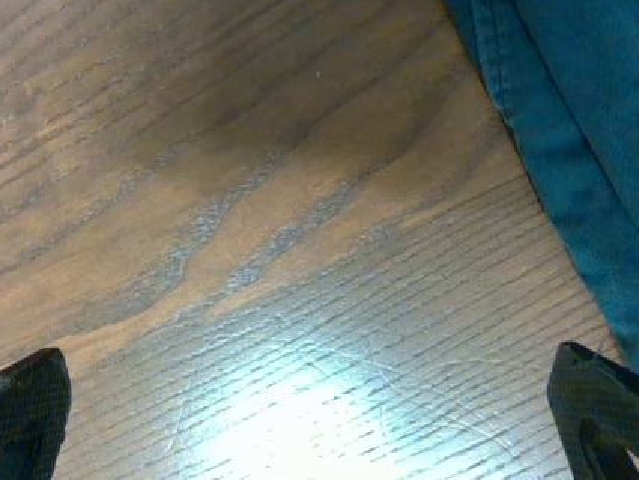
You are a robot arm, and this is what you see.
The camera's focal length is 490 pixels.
Prompt: How far forward of the tool tip is the navy garment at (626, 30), along the tool axis? Give it in centimeters.
Response: 9.2

Prompt: Figure out whether the navy garment lies left or right of the hand.
Response: right

